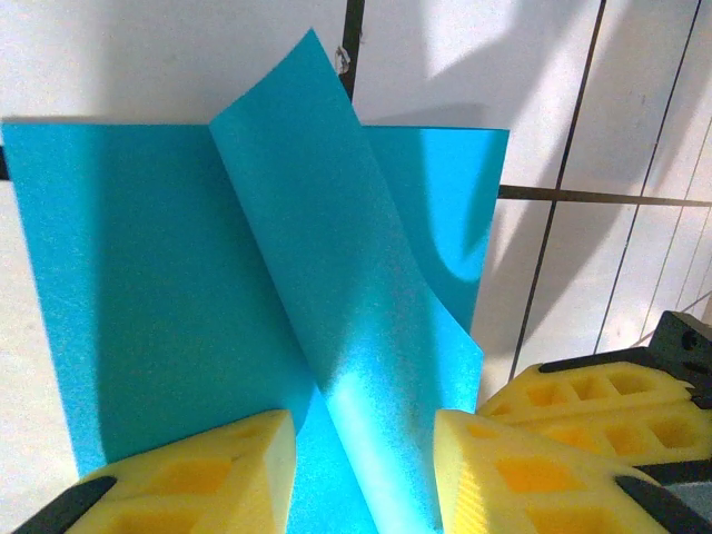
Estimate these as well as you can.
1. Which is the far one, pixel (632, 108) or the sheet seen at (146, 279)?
Pixel (632, 108).
